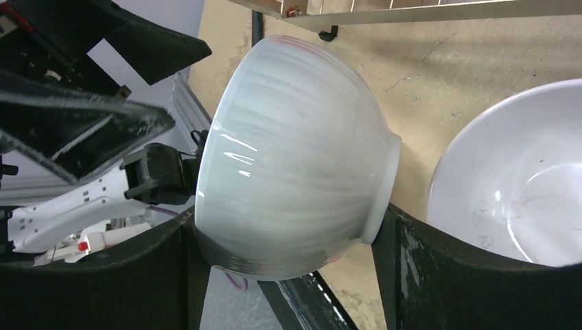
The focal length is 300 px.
[request] Looking at this photo, what's the depth of point (131, 172)? [inches] Use a full sentence.
[reply] The range from the camera to point (131, 172) is 16.8 in.
[request] Depth check: which is nearer the camera, point (37, 252) or point (16, 51)? Use a full sentence.
[reply] Point (37, 252) and point (16, 51) differ in depth, and the closer of them is point (16, 51).
[request] What depth would a depth sensor at the camera report for point (254, 69)? [inches] Use a full sentence.
[reply] Point (254, 69) is at a depth of 4.0 in.
